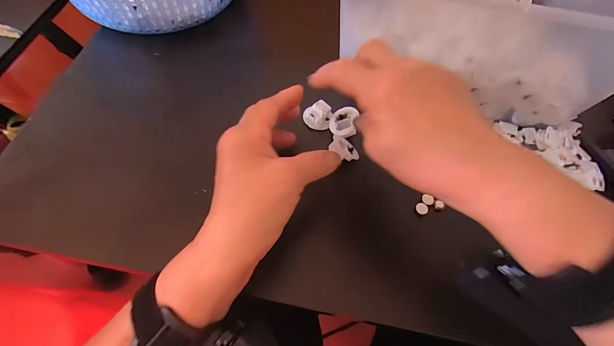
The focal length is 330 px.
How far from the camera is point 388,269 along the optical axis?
1.181 feet

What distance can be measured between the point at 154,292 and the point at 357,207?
0.238 metres

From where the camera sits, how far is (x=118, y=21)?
0.382 meters

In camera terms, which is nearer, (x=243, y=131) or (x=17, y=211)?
(x=243, y=131)

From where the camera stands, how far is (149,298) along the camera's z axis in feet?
0.690

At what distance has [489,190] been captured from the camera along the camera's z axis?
0.609 feet

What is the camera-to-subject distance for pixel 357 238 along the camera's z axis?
0.379 meters

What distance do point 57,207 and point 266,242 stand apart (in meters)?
0.226

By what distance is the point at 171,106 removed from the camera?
1.564 feet

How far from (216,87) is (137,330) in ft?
1.321

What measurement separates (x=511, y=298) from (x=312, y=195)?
21.8 cm

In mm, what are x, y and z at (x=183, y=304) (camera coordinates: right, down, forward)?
(-77, 81, 205)

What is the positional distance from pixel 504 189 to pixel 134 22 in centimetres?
41.0

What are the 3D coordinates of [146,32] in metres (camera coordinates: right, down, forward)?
(-0.193, -0.168, 0.399)

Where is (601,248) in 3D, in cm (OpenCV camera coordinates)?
(15.2, 3.9, 17.0)

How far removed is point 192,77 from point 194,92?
23 mm

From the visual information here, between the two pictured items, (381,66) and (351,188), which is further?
(351,188)

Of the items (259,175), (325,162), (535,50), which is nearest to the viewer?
(259,175)

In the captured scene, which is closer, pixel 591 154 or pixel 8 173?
pixel 8 173

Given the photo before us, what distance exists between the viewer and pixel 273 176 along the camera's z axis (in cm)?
22.3

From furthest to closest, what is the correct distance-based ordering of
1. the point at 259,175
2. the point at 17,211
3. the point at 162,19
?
the point at 162,19 > the point at 17,211 > the point at 259,175

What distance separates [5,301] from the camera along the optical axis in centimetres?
52.9

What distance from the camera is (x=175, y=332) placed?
0.202 m
